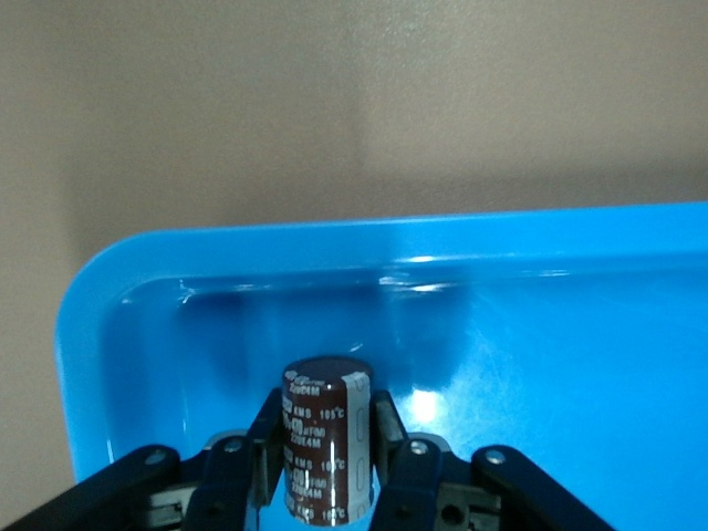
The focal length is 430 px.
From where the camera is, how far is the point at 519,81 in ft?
0.469

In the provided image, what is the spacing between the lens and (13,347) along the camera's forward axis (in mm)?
155

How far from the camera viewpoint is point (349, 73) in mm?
142

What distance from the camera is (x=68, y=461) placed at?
0.532ft

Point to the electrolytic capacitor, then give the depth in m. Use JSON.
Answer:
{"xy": [323, 437], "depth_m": 0.130}

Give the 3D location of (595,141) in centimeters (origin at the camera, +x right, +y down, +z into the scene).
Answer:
(8.2, -4.4, 14.6)

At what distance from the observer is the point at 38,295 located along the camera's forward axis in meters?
0.152

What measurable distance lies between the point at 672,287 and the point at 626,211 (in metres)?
0.055

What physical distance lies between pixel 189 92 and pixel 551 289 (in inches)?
5.56

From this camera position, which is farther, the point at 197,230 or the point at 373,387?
the point at 373,387

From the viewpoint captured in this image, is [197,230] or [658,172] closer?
[197,230]

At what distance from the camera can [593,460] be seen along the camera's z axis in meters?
0.160

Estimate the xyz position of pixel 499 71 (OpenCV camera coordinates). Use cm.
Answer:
(4.7, -6.6, 14.2)

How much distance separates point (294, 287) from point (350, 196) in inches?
1.45

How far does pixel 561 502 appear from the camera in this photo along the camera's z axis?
95 millimetres

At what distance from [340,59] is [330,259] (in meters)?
0.071

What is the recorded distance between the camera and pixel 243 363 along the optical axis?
0.504 feet
